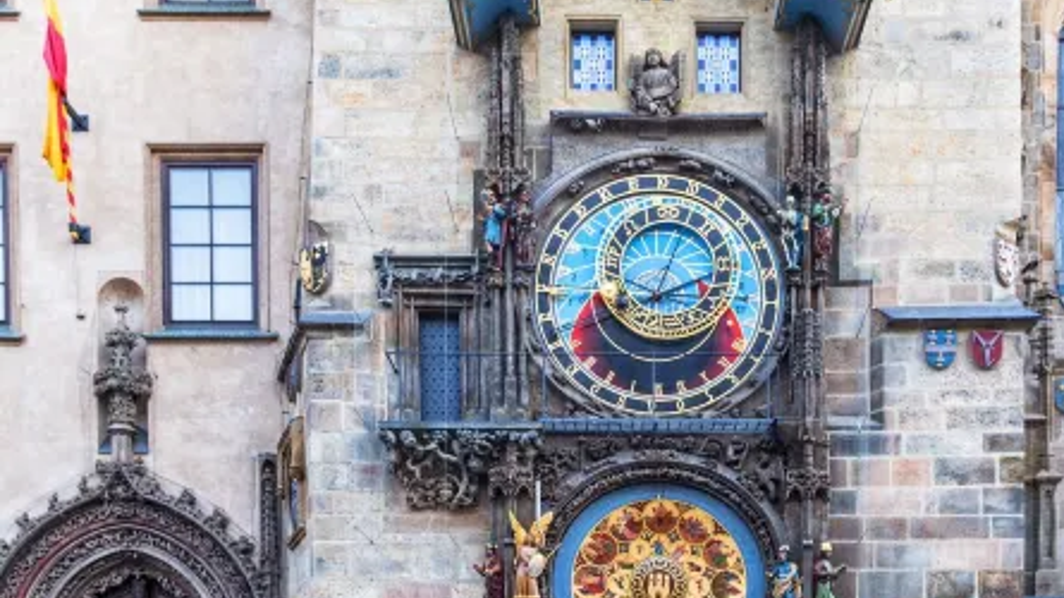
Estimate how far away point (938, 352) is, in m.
15.172
